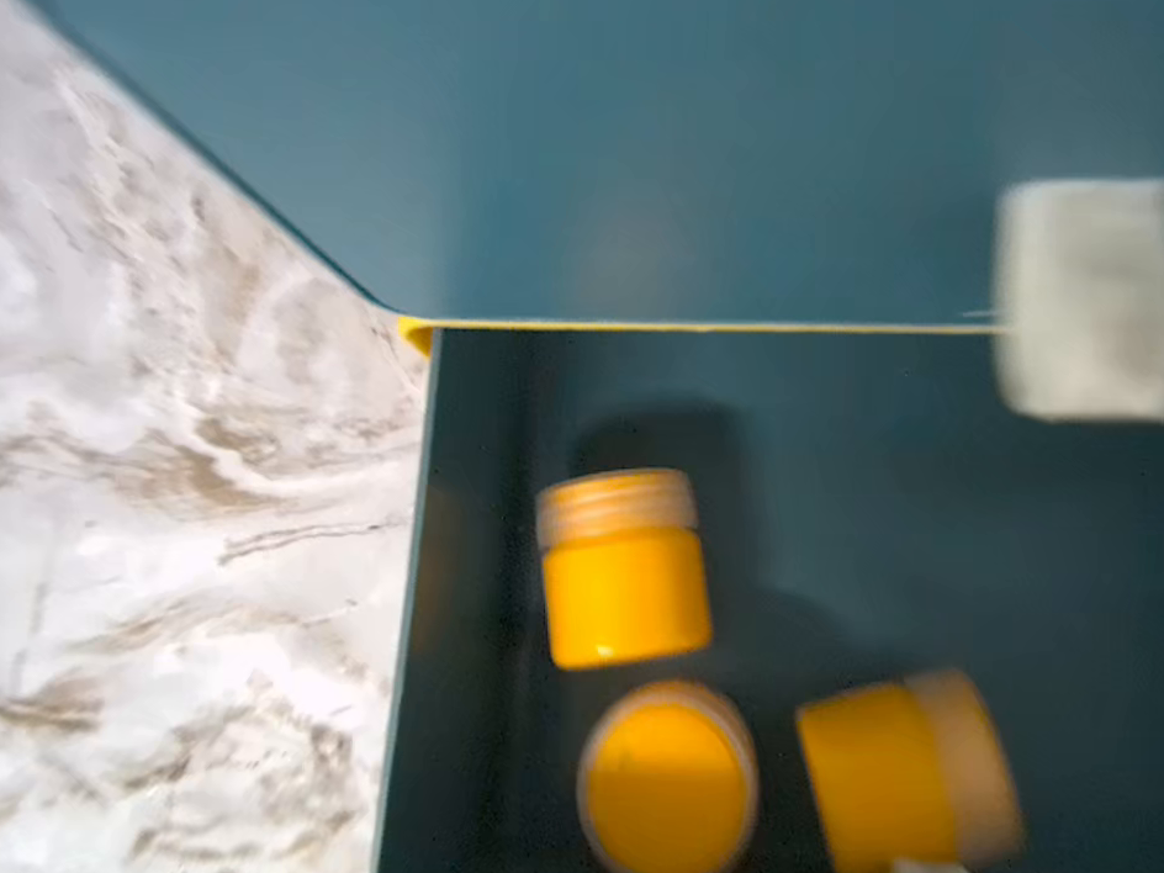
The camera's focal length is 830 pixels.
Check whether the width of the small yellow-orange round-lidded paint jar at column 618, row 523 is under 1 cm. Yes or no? no
